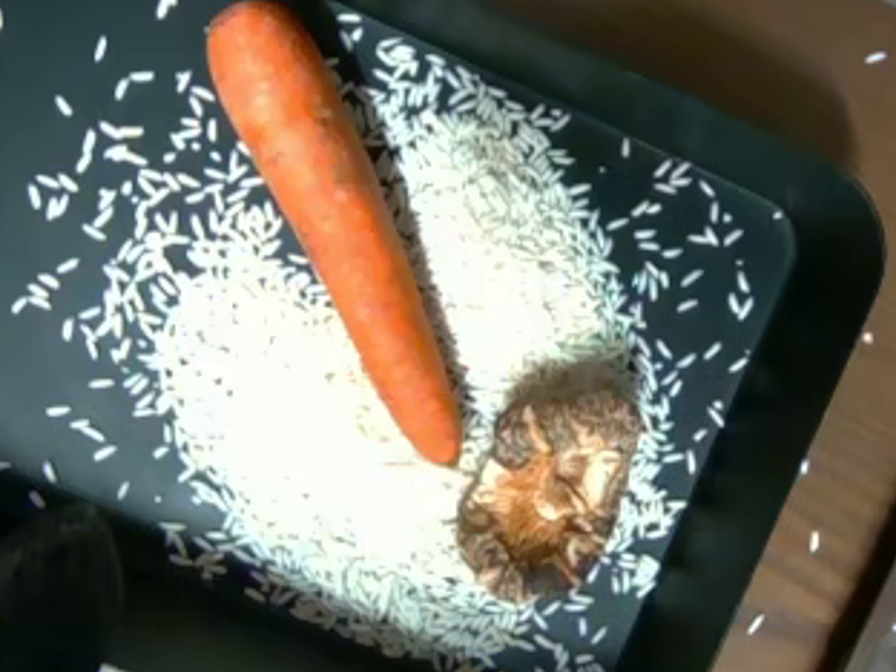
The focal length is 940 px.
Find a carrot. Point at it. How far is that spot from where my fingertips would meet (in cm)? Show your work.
Where the fingertips would meet: at (549, 553), depth ≈ 9.5 cm
Carrot: at (277, 90), depth ≈ 23.9 cm
Forward = object depth - fingertip depth = 23.9 - 9.5 = 14.4 cm
Right of the fingertips ≈ -7.1 cm
Down from the fingertips ≈ -6.8 cm
Distance = √(forward² + right² + down²) = √(14.4² + (-7.1)² + (-6.8)²) = 17.4 cm
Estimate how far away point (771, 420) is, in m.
0.265
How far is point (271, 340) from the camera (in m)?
0.265
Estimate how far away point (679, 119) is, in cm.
25.6
